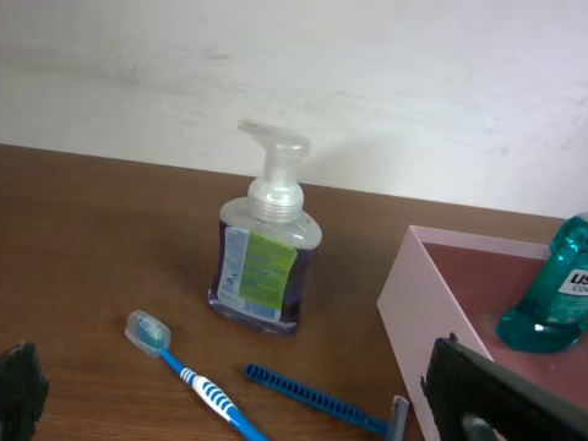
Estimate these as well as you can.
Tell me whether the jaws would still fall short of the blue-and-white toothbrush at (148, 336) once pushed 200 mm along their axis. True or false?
false
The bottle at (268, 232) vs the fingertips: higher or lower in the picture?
higher
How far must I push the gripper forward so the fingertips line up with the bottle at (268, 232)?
188 mm
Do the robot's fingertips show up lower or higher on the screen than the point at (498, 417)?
higher
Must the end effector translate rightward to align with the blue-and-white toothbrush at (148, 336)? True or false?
false
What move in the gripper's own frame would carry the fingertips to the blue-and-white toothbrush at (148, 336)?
68 mm left, 137 mm down, 159 mm forward
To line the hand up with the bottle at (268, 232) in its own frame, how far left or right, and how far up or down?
22 mm right, 63 mm down
